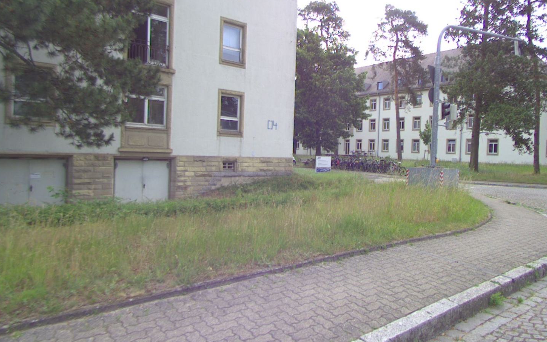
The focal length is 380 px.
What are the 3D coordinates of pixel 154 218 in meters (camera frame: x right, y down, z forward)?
(-2.03, 0.78, 6.57)

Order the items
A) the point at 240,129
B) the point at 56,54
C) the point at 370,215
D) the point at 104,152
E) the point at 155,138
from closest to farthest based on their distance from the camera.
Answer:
the point at 370,215 → the point at 56,54 → the point at 104,152 → the point at 155,138 → the point at 240,129

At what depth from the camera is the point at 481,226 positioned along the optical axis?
7.53 metres

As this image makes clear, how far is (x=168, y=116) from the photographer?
17.1m

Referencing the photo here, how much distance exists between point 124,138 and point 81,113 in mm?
8092

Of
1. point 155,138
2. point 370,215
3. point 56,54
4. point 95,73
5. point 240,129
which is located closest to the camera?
point 370,215

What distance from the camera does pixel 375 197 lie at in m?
9.10

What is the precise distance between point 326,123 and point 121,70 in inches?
1046

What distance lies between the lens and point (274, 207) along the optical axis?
782 centimetres

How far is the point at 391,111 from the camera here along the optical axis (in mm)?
62838

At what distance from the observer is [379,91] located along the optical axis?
211ft

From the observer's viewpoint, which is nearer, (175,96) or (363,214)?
(363,214)

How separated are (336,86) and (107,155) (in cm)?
2182

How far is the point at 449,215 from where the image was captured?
8015 mm

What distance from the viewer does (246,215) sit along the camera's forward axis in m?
6.42

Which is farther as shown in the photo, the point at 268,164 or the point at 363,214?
the point at 268,164

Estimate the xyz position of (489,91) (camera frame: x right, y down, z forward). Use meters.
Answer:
(17.18, -6.08, 29.12)

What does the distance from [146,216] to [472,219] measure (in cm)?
653

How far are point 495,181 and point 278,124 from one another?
1350cm

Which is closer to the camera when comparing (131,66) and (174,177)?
(131,66)

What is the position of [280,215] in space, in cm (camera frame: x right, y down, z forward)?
(14, 77, 682)

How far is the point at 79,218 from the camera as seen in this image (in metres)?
6.44

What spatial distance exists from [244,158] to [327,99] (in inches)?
602
